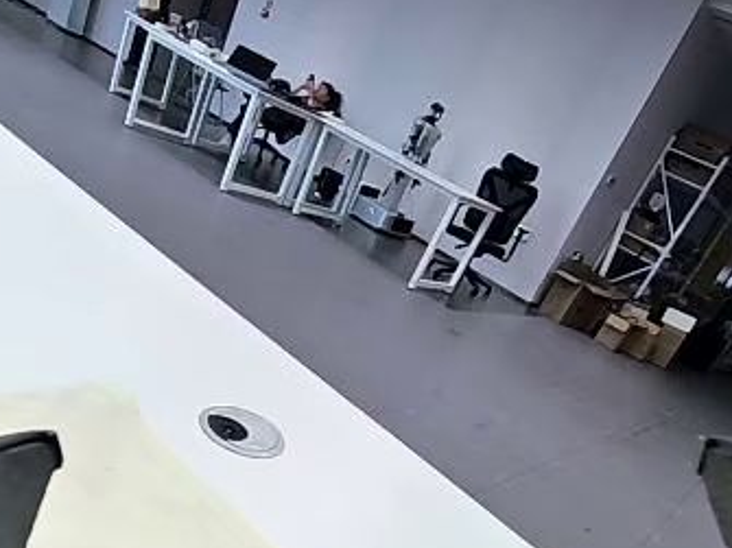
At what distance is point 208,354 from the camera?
0.526m

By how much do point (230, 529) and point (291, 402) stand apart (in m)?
0.177

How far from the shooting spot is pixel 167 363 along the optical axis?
48.0 cm

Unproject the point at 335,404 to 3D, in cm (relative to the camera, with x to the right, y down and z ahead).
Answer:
(-2.5, 10.7, 53.4)

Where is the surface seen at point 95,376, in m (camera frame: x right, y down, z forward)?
(-0.173, 0.066, 0.423)

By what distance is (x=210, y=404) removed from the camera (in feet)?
1.476

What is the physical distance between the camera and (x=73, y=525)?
0.291 m

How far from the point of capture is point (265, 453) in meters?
0.417

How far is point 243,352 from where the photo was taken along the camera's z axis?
0.557 metres

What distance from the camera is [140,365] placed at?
46.1 cm

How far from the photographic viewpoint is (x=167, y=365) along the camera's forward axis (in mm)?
476

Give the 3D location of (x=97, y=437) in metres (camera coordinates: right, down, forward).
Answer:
(-0.149, 0.090, 0.362)

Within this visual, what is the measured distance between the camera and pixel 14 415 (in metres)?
0.352
